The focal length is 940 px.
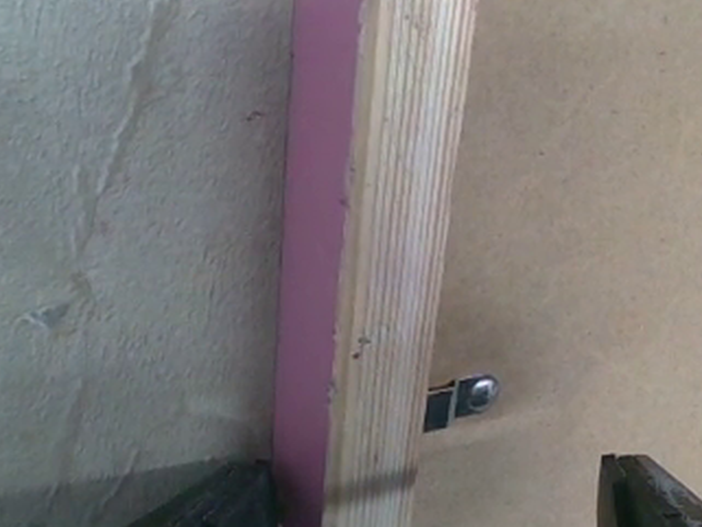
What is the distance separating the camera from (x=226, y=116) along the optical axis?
0.419 feet

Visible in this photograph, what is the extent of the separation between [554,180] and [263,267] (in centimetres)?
4.7

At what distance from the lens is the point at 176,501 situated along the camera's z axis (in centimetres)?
12.2

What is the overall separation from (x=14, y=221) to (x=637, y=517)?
8.7 centimetres

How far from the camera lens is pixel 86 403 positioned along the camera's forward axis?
5.33 inches

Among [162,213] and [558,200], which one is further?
[558,200]

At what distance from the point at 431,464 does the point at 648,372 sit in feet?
0.159

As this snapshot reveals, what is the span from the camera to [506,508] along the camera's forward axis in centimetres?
17.3

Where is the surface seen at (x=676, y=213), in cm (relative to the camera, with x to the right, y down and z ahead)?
(5.8, -0.9, 16.2)

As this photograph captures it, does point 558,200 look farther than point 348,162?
Yes

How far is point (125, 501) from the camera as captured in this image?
145 mm

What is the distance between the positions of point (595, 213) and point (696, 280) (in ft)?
0.106

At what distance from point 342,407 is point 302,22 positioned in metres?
0.051

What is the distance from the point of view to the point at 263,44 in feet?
0.413

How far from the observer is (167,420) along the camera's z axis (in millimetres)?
142

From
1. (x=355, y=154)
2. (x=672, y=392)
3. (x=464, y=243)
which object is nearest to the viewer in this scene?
(x=355, y=154)

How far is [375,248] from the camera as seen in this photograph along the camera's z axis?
0.402 feet

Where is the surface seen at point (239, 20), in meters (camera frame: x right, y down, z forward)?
(-0.013, -0.030, 0.123)

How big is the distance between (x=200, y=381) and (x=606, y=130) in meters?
0.074

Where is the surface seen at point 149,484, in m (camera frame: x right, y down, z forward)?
(-0.030, 0.033, 0.145)

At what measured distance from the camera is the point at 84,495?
141mm

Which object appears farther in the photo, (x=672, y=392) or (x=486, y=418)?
(x=672, y=392)

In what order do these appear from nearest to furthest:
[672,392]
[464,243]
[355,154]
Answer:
[355,154]
[464,243]
[672,392]
